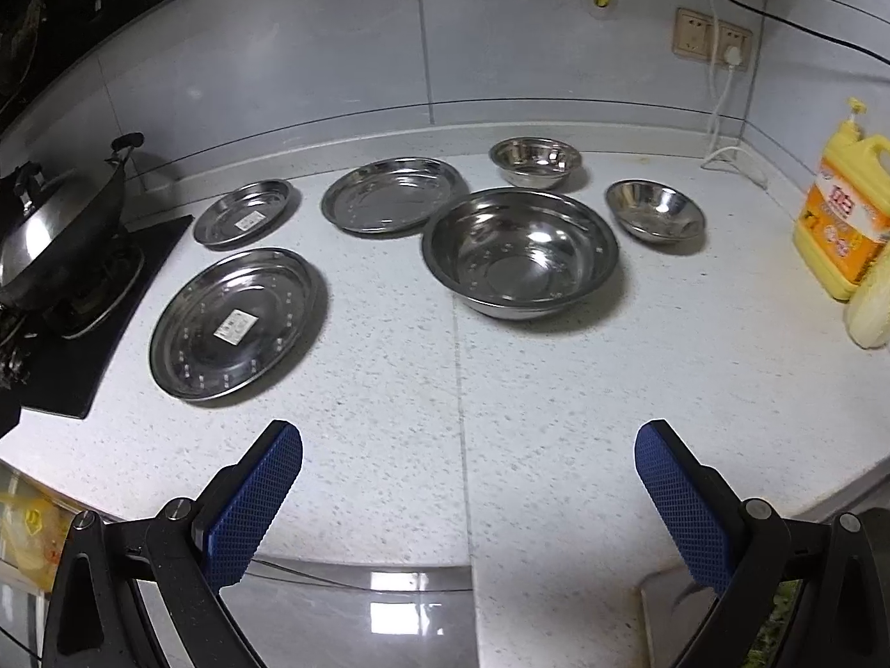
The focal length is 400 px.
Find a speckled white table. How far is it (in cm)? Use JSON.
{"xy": [527, 392], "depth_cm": 29.2}
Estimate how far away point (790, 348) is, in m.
0.297
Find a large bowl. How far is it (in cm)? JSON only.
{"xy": [521, 252], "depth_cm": 40.2}
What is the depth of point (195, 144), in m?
0.510
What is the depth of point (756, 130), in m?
0.503
